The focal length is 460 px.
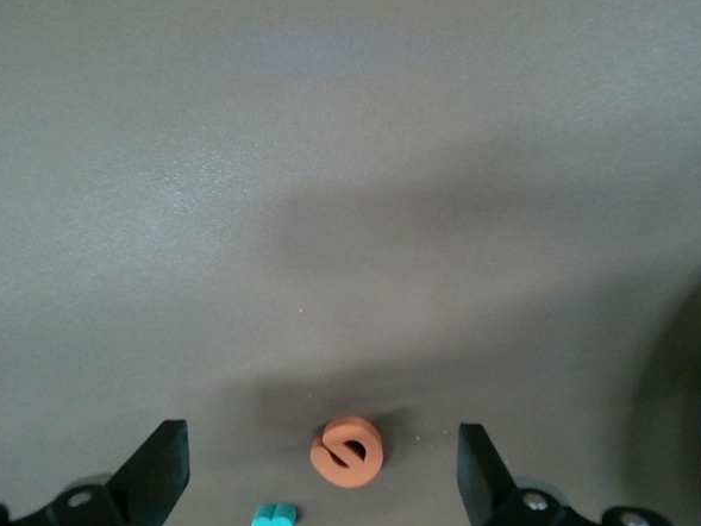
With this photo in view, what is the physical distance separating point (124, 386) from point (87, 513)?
87 millimetres

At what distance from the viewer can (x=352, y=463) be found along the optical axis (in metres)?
0.171

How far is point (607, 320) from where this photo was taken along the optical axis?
0.166 m

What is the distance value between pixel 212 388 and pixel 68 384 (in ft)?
0.189

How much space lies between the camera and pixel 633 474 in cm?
17.3

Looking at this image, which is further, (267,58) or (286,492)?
(286,492)

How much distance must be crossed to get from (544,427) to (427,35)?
0.150 m

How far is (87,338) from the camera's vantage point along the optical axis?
178mm

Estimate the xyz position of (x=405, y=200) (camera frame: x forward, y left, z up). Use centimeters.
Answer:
(16.5, -2.0, 2.2)

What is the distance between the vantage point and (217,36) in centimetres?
16.1

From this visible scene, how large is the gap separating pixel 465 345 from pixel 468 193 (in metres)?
0.056

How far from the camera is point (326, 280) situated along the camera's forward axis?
170mm

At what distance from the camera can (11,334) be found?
0.179 meters

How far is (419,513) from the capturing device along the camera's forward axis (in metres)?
0.181

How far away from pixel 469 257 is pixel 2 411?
0.632 ft

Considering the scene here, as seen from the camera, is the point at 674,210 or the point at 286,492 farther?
the point at 286,492

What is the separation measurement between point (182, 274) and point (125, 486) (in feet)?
0.258

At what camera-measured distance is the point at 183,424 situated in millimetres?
144

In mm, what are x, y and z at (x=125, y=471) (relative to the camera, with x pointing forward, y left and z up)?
(115, 57, -53)

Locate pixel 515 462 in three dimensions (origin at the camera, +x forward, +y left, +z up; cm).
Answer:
(17.6, -6.4, -7.7)
